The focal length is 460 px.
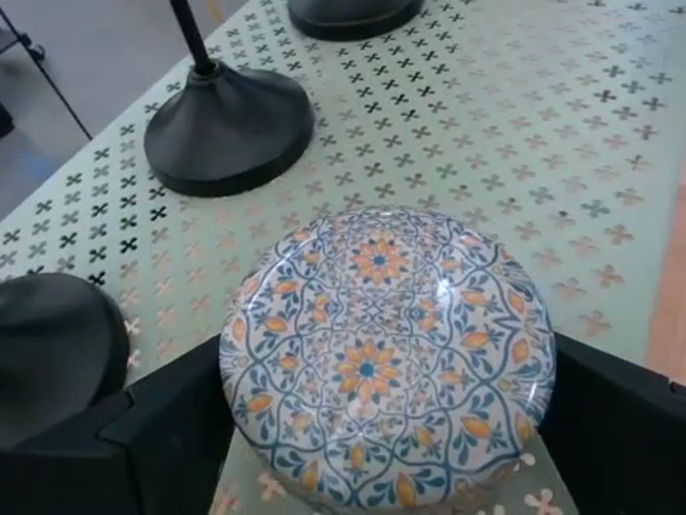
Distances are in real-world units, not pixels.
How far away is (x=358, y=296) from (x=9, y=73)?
2.88 metres

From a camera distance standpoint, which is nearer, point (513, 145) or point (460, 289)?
point (460, 289)

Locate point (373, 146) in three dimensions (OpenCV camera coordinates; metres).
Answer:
(0.011, -0.041, 0.172)

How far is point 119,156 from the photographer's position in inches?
7.41

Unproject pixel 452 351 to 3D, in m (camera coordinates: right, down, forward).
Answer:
(0.019, 0.016, 0.079)

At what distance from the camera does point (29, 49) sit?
228.5 centimetres

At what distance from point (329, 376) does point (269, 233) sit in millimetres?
83

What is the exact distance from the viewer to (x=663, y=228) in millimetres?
135

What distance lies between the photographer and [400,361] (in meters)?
0.08

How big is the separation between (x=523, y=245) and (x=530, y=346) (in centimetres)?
6.4

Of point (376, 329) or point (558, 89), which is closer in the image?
point (376, 329)

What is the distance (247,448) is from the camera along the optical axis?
0.11 m

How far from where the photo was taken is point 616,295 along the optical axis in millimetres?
125

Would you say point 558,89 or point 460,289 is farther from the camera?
point 558,89

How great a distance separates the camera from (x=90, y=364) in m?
0.12

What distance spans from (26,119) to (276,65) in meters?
2.30

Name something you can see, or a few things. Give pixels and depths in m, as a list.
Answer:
- bases (230,126): 0.163 m

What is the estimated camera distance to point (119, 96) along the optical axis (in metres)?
2.00
